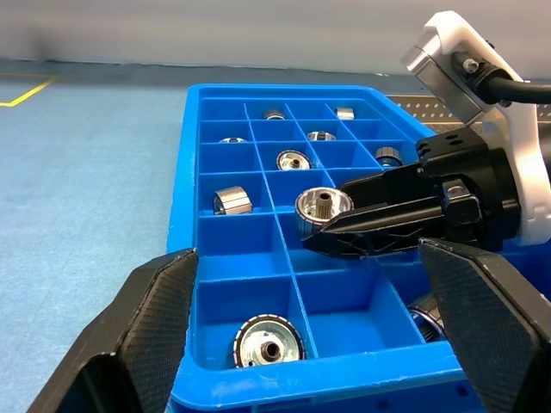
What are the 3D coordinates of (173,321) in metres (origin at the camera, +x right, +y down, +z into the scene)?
(-0.025, 0.027, 0.081)

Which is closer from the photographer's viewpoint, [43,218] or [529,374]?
[529,374]

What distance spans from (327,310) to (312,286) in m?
0.024

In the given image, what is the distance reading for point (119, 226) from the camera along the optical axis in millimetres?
293

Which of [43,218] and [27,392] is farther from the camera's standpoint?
[43,218]

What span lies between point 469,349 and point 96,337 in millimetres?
81

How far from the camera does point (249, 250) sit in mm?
255

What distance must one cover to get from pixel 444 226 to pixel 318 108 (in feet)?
1.000

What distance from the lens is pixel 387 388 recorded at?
12.8cm

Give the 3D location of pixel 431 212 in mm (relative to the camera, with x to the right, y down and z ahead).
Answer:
(76, 2, 165)

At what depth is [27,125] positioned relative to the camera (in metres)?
0.449

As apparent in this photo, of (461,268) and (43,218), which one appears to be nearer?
(461,268)

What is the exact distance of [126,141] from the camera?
0.428 m

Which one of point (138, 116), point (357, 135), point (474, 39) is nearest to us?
point (474, 39)

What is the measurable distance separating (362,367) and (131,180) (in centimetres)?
30.5

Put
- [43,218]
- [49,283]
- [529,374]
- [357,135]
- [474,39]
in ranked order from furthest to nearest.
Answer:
[357,135]
[43,218]
[49,283]
[474,39]
[529,374]

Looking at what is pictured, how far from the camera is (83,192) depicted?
332 mm

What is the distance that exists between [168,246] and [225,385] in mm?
91

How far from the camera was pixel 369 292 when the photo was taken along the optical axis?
0.211 metres

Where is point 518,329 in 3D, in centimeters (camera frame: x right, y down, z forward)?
(4.5, 2.3, 6.2)

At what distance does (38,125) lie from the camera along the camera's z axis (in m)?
0.452

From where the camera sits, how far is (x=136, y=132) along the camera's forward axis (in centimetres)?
44.7

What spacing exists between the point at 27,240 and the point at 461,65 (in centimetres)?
32.2
